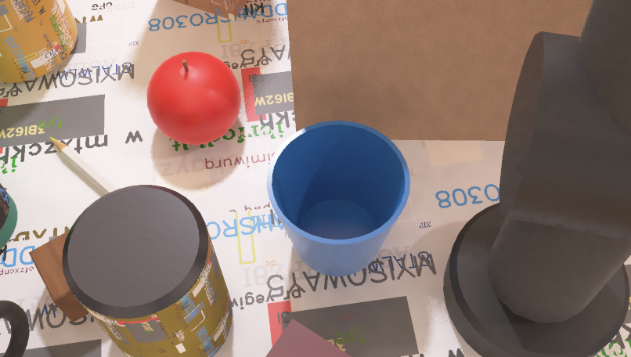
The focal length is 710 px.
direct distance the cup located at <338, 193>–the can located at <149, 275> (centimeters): 17.1
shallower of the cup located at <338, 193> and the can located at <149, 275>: can
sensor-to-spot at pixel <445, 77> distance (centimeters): 45.2
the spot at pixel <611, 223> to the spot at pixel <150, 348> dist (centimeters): 24.0
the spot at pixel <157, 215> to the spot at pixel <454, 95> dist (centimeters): 21.5
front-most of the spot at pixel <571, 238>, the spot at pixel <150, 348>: spot at pixel <571, 238>
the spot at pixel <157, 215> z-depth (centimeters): 36.2
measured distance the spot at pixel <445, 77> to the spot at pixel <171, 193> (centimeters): 19.3
